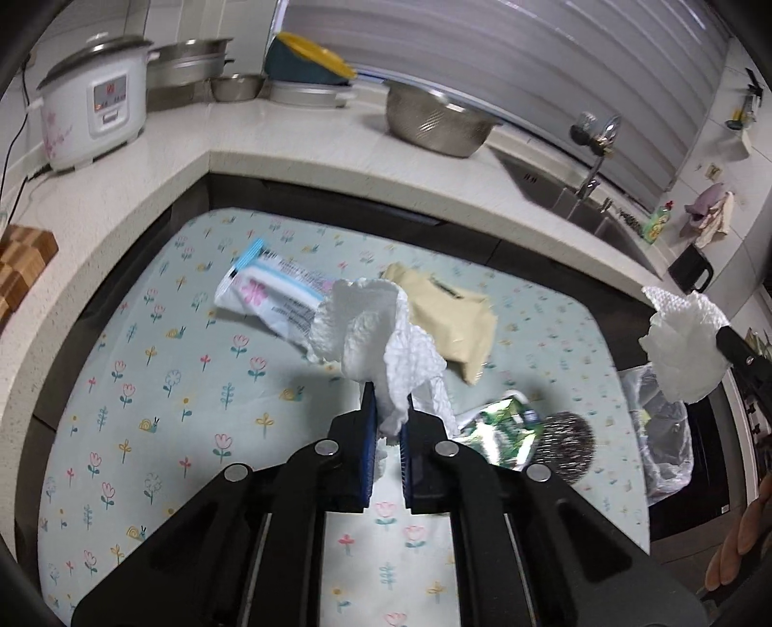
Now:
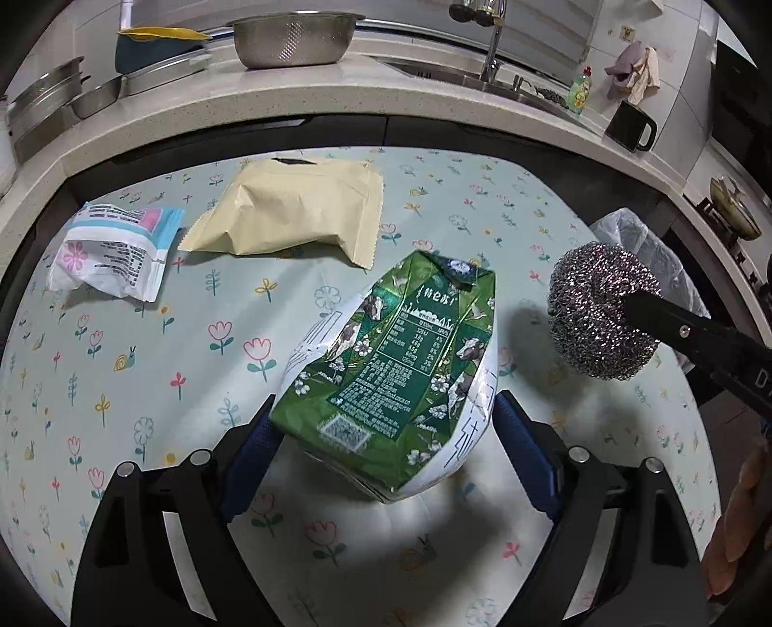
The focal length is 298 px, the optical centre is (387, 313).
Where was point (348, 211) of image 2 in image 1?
[473, 344]
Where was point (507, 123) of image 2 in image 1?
[588, 266]
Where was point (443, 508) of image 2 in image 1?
hidden
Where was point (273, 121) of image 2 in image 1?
[415, 214]
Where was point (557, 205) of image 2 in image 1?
[602, 353]
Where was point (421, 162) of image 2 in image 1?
[518, 295]
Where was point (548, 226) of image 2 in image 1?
[589, 373]
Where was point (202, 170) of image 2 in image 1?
[353, 240]
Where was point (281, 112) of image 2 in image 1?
[423, 210]
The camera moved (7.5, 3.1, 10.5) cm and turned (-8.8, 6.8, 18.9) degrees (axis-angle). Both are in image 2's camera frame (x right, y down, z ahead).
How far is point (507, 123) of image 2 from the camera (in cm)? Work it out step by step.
In image 1: (588, 266)
Lens distortion: too large to triangulate
Depth: about 37.3 cm
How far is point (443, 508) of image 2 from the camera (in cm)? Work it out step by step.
In image 1: hidden, so can't triangulate
Depth: about 11.3 cm
